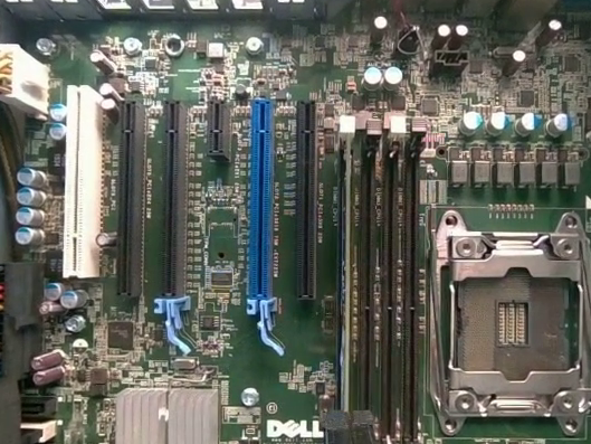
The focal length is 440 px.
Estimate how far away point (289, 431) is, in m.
0.205
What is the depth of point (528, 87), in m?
0.208
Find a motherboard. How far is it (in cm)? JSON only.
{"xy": [367, 209], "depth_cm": 20.7}
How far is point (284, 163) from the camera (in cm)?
20.9
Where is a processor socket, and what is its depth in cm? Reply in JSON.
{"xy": [508, 310], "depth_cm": 20.4}
